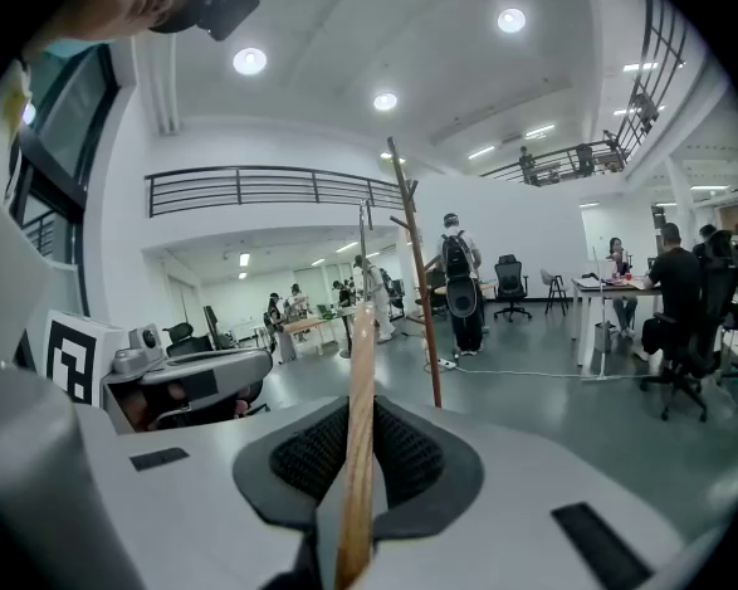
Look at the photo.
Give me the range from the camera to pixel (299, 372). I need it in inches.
115.4 in
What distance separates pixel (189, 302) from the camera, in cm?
467.9 cm
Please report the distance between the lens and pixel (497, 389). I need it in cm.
151.9 cm
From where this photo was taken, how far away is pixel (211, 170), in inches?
100.8 in
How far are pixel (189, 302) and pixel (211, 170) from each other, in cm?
438.2 cm
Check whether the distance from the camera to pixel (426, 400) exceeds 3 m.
no
